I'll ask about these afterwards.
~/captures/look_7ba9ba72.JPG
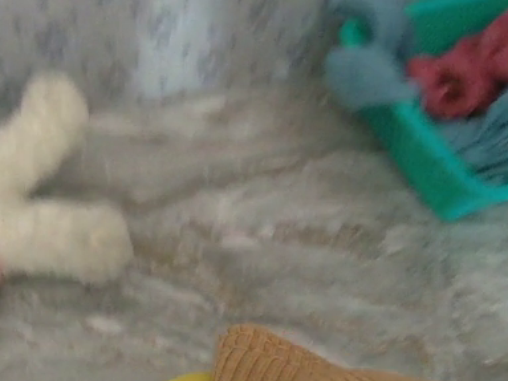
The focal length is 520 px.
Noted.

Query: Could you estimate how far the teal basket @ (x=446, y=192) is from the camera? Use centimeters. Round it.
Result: 53
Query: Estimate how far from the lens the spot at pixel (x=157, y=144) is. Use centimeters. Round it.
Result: 59
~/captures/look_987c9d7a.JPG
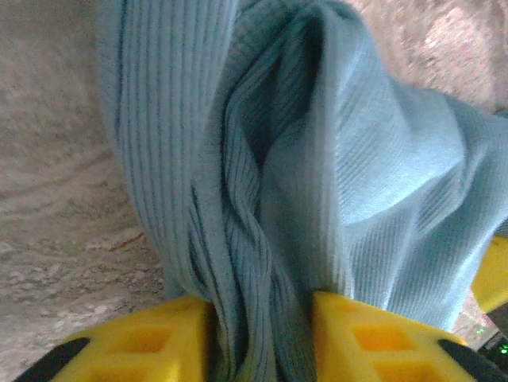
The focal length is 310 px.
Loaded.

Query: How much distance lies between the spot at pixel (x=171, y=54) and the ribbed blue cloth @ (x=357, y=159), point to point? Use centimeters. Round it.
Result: 6
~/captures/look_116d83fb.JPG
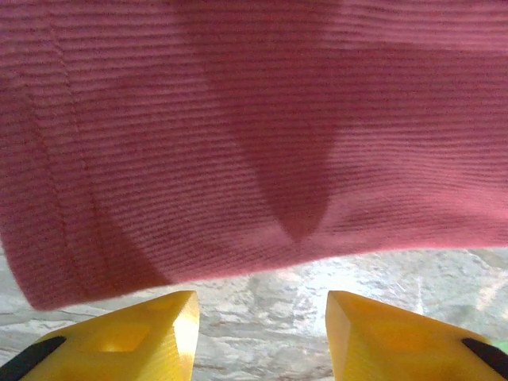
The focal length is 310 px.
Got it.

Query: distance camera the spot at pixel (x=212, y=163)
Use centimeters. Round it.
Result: 7
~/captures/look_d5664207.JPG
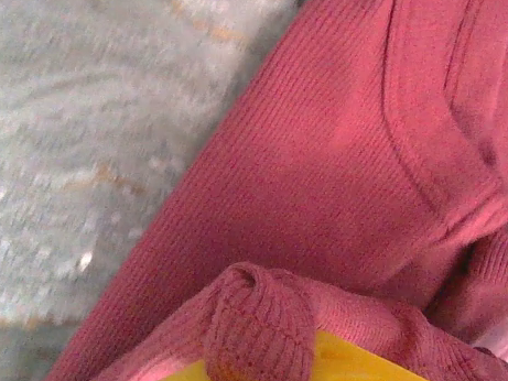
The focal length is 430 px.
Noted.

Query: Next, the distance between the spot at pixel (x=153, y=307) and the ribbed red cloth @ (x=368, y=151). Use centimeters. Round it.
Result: 8
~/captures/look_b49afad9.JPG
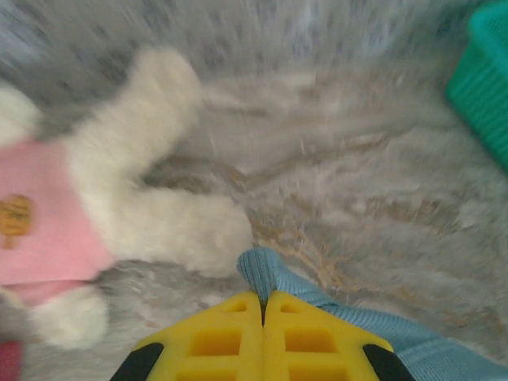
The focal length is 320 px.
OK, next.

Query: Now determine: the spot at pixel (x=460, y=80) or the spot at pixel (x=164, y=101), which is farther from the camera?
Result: spot at pixel (x=460, y=80)
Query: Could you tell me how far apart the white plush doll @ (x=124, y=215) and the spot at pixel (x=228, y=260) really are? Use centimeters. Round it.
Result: 9
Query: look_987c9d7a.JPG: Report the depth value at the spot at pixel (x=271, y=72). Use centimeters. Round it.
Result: 8
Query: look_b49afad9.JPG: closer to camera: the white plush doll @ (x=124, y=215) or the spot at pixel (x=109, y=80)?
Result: white plush doll @ (x=124, y=215)
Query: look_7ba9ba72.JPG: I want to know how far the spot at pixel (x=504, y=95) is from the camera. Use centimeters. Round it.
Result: 61
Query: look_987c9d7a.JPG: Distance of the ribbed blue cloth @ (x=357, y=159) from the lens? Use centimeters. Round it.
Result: 9
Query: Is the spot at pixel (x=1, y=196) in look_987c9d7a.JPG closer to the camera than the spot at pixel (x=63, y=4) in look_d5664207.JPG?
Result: yes
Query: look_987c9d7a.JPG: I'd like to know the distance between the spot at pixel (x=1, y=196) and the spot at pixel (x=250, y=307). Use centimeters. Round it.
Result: 6
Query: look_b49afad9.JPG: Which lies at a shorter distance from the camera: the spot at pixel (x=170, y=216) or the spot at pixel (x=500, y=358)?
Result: spot at pixel (x=170, y=216)
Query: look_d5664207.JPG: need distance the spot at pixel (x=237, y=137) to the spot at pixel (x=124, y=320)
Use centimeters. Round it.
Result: 6
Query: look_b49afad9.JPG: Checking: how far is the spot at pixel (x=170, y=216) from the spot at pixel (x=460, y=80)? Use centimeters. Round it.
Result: 40
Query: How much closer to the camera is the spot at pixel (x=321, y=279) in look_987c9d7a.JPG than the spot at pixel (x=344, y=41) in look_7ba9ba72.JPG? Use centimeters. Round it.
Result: 50
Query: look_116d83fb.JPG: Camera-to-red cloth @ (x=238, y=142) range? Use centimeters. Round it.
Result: 7
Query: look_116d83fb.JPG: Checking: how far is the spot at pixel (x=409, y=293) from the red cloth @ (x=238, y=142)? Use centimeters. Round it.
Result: 10
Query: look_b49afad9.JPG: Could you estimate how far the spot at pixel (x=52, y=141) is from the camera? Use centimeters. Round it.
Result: 27
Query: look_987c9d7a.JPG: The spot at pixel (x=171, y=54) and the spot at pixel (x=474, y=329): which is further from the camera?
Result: spot at pixel (x=474, y=329)
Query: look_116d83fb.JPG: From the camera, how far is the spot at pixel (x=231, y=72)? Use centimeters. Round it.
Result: 6
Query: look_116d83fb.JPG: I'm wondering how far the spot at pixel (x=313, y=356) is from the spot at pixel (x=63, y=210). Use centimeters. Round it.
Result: 14
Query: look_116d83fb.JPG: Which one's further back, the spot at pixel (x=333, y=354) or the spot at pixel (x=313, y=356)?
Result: spot at pixel (x=313, y=356)
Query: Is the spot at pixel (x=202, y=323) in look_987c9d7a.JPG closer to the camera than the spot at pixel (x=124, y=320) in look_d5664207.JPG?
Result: yes
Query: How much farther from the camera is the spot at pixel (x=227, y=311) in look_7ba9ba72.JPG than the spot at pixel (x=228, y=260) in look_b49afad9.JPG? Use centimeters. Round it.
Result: 24
